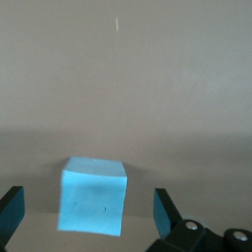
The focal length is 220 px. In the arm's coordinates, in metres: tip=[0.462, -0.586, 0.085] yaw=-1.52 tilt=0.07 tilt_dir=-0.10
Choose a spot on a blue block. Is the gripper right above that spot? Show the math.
Blue block: pixel (93, 197)
Spot straight below the gripper: (90, 193)
Gap right in the picture ~ 0.003 m
Gap up in the picture ~ -0.003 m
Picture right, in the arm's axes = (cos(yaw), sin(yaw)) = (cos(-1.52), sin(-1.52)) = (0.051, -0.999)
Picture up, in the arm's axes = (-sin(yaw), cos(yaw)) = (0.999, 0.051)
Move = gap right * picture right + gap up * picture up = 0.003 * (0.051, -0.999) + (-0.003) * (0.999, 0.051) = (-0.003, -0.003) m
New position = tip + move = (0.462, -0.586) + (-0.003, -0.003) = (0.459, -0.589) m
Distance to move = sqrt((-0.003)**2 + (-0.003)**2) = 0.004 m
Lined up (within 0.02 m)? 0.004 < 0.02, so yes
